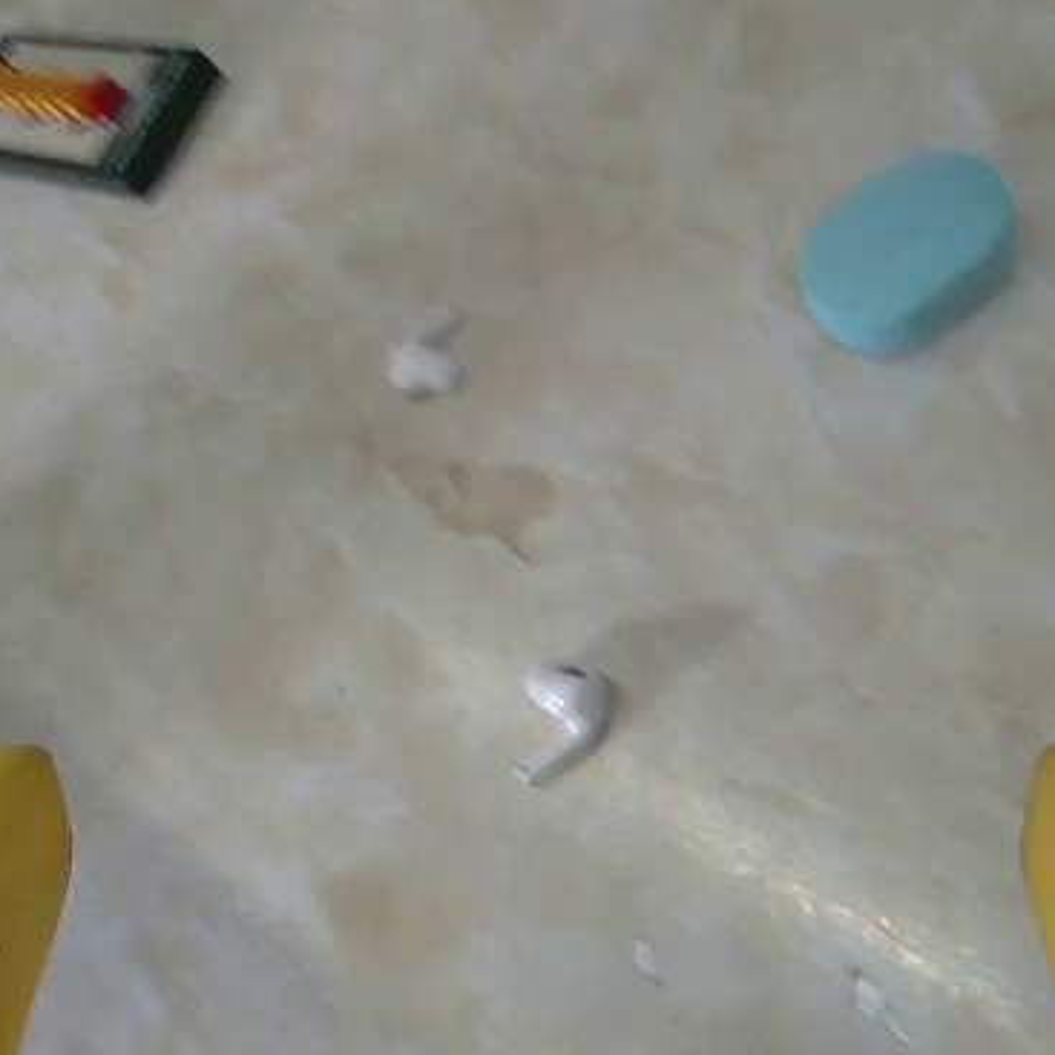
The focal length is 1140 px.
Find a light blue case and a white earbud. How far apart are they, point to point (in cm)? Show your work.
Light blue case: at (915, 251), depth ≈ 29.3 cm
White earbud: at (582, 697), depth ≈ 28.8 cm
Gap in the image plane ≈ 14.3 cm
Depth gap = 29.3 - 28.8 = 0.5 cm
Total distance = sqrt(gap in the image plane^2 + depth gap^2) = sqrt(14.3^2 + 0.5^2) = 14.3 cm
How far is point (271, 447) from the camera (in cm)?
38.2
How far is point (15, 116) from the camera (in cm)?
50.7
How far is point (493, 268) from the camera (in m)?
0.38
